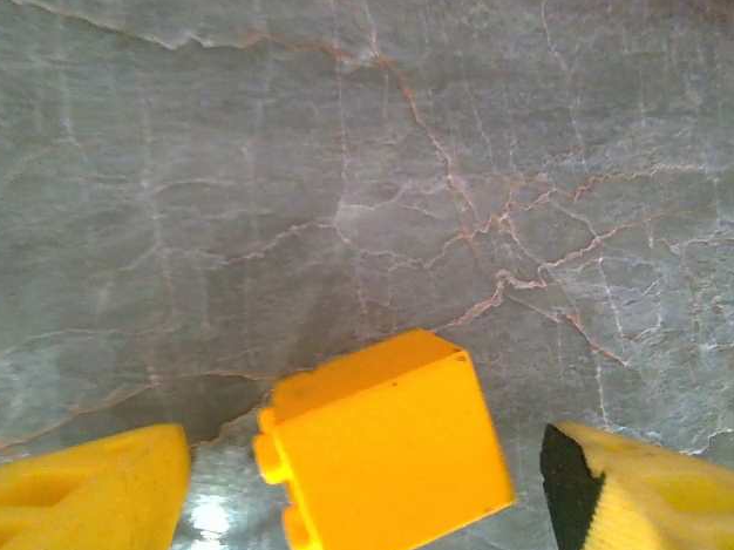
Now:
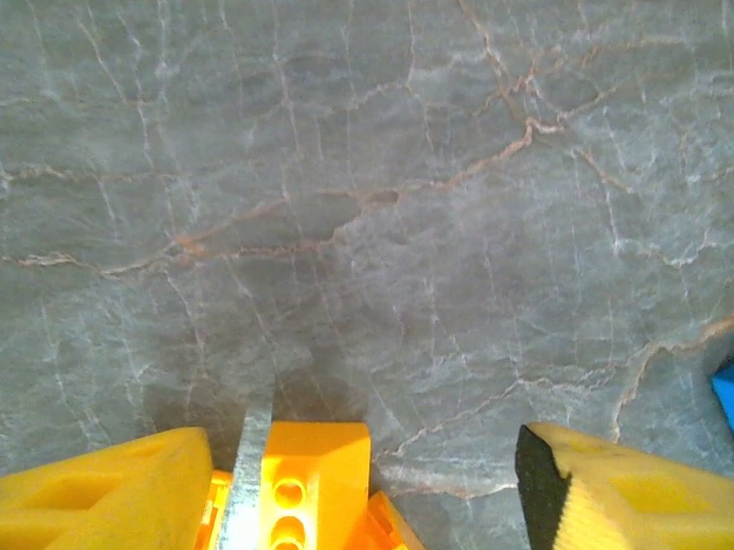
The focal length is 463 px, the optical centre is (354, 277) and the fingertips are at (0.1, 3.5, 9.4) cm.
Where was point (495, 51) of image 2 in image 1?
[459, 178]
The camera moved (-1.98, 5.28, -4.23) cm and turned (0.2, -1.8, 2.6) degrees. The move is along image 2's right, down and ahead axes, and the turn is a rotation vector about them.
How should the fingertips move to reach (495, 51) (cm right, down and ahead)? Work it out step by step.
Match in image 1: (459, 178)
Lens distortion: small
Corrected for the turn = (459, 178) rotated by (-0.2, 1.8, -2.6) degrees = (470, 174)
Shift in y = 174 − 51 = 123 px
Pixels from centre = 174 − 277 = -103 px
Depth = (focal length × move down − pixels from centre × move ahead) ÷ shift = (463 × 5.28 − (-103) × (-4.23)) ÷ 123 = (2444.64 − 435.69) ÷ 123 = 2008.95 ÷ 123 = 16.3 cm
Right of the camera = (x − centre x) × depth ÷ focal length = (495 − 354) × 16.3 ÷ 463 = 5.0 cm
Down from the camera = (y − centre y) × depth ÷ focal length = (51 − 277) × 16.3 ÷ 463 = -8.0 cm
Offset = (right, down, depth) − fingertips = (5.0, -8.0, 16.3) − (0.1, 3.5, 9.4) = (4.9, -11.5, 6.9) cm
Between the fingers? no
